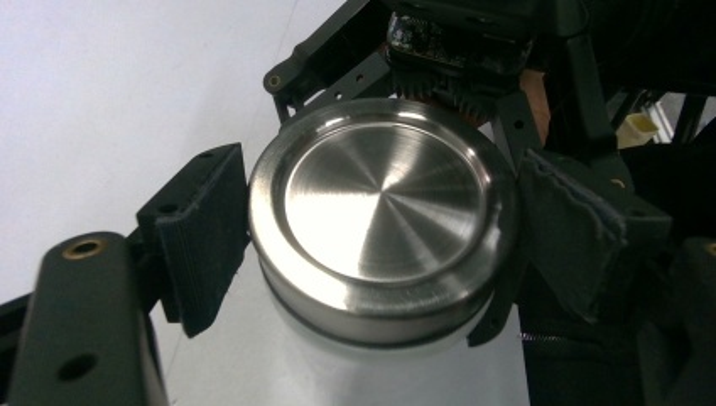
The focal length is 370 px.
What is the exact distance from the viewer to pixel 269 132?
296 millimetres

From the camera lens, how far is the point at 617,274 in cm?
7.1

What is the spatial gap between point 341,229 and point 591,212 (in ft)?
0.186

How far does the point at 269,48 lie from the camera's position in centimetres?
35.3

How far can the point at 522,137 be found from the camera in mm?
130

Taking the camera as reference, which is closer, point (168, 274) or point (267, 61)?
point (168, 274)

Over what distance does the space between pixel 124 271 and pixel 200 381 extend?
0.546 ft

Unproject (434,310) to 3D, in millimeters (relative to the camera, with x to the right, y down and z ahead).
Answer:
(19, 27, 92)

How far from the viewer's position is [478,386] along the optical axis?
208 millimetres

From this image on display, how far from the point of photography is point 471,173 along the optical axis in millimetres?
104

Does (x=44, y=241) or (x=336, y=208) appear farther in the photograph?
(x=44, y=241)

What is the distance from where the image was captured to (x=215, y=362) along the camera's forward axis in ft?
0.674

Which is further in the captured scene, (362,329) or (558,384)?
(558,384)

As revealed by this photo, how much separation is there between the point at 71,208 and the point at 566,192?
29.6 centimetres

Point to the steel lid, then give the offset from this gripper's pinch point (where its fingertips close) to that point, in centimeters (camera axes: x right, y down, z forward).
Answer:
(384, 210), offset (0.2, 0.7, -0.9)

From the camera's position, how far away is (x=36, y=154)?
27.2 centimetres

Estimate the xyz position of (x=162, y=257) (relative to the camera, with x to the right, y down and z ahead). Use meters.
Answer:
(-0.041, 0.011, 0.076)

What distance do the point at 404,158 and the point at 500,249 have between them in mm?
36
